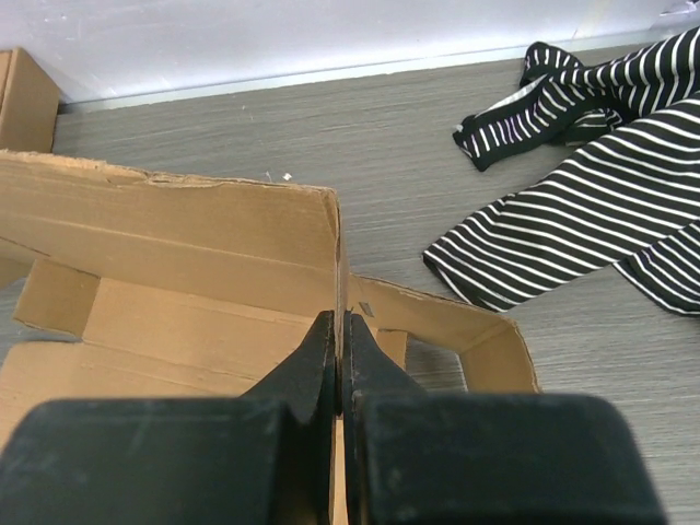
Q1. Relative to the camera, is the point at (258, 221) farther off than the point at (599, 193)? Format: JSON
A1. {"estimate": false}

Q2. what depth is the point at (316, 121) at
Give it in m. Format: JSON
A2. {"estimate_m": 0.421}

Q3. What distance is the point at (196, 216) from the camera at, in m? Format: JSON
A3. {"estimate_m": 0.176}

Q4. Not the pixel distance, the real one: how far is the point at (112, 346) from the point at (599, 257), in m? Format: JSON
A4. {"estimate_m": 0.400}

